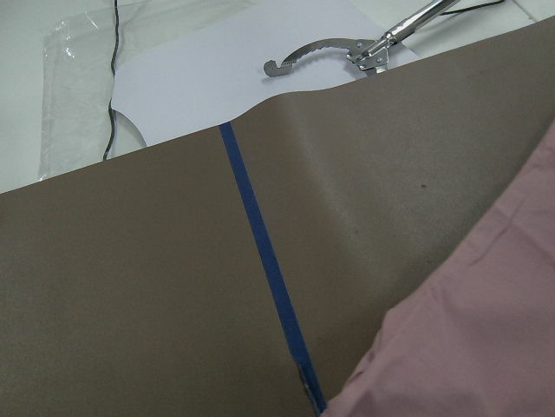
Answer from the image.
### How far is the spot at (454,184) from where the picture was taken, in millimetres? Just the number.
287

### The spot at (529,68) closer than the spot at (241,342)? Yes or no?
No.

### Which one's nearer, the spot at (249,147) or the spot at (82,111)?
spot at (249,147)

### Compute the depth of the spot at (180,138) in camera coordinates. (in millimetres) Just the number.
337

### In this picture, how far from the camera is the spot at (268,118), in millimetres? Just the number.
334

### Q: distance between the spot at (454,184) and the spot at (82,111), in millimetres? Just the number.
453

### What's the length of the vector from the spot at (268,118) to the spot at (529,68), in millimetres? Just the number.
219

